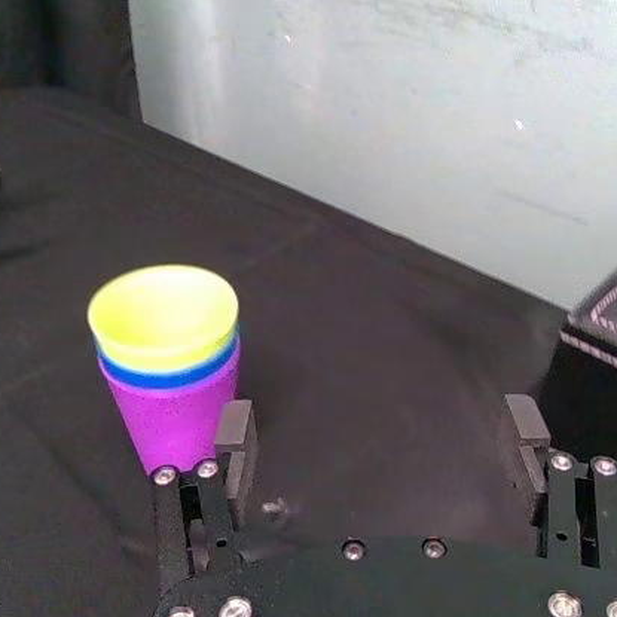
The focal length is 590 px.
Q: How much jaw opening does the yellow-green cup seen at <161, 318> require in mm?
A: 61 mm
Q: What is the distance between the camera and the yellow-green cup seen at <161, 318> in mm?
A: 271 mm
